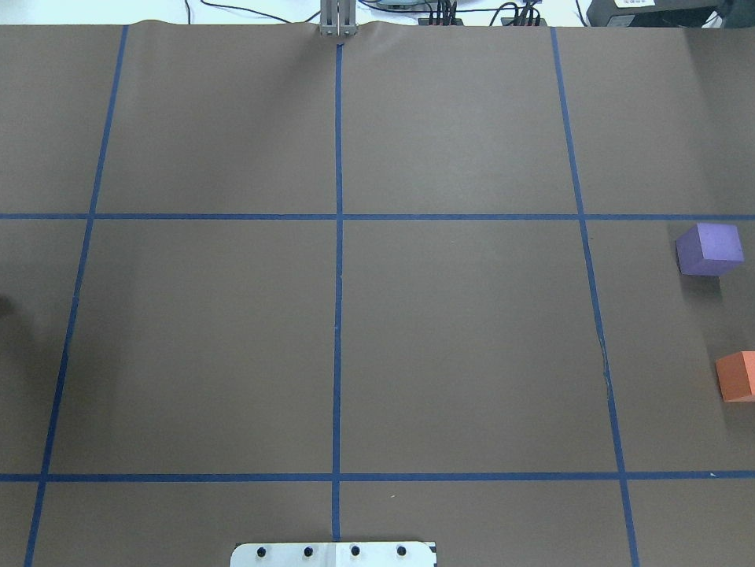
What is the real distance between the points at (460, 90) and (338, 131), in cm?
23.7
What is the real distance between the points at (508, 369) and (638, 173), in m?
0.425
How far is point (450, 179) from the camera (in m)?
0.930
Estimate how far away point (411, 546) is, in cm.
71.6
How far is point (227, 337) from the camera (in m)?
0.826
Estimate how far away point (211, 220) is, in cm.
89.7
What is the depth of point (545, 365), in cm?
81.8
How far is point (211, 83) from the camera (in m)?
0.989
